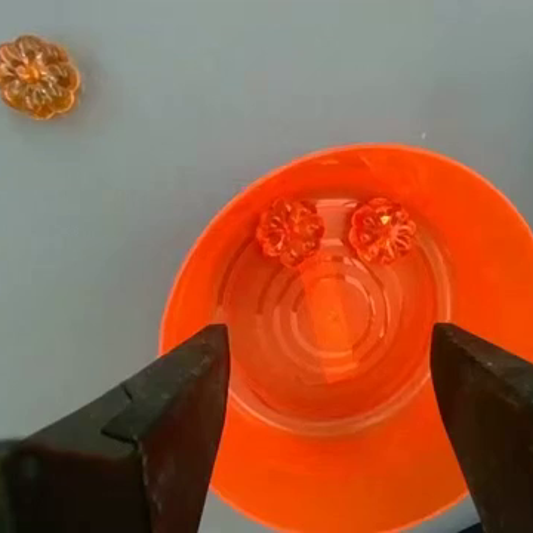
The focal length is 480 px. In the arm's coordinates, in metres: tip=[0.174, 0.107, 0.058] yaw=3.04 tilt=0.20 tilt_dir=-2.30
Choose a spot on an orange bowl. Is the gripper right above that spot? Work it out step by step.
Orange bowl: pixel (359, 320)
Where the gripper would land: (293, 283)
Gap right in the image ~ 0.025 m
Gap up in the image ~ -0.015 m
Image right, in the arm's axes = (cos(yaw), sin(yaw)) = (cos(3.04), sin(3.04)) = (-0.995, 0.101)
Image up, in the arm's axes = (-sin(yaw), cos(yaw)) = (-0.101, -0.995)
Move = gap right * image right + gap up * image up = 0.025 * (-0.995, 0.101) + (-0.015) * (-0.101, -0.995) = (-0.023, 0.017) m
New position = tip + move = (0.174, 0.107) + (-0.023, 0.017) = (0.151, 0.124) m
Length of the move = sqrt((-0.023)**2 + 0.017**2) = 0.029 m
Lined up (within 0.02 m)? 0.029 >= 0.02, so no
